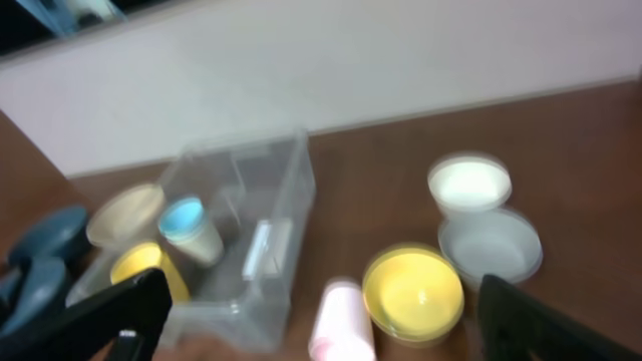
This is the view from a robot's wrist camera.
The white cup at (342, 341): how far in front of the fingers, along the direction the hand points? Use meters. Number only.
0.189
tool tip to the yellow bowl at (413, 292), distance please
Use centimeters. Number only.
38.8
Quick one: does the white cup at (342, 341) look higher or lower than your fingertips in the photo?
lower
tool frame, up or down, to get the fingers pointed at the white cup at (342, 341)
down
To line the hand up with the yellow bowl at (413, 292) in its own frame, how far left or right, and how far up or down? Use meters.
right 0.128; down 0.252
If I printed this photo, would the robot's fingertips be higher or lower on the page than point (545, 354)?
higher
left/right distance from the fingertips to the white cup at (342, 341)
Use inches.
right 1.1
